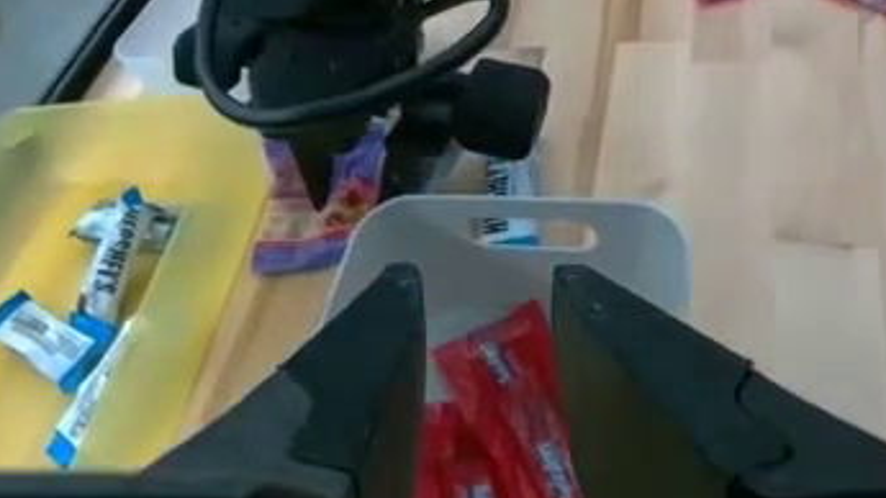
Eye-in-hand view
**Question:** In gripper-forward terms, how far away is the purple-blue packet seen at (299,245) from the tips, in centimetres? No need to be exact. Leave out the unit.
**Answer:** 33

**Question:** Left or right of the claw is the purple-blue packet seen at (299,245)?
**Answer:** left

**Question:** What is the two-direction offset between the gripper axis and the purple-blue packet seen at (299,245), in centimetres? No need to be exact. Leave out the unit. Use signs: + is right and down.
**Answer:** [-8, 15]

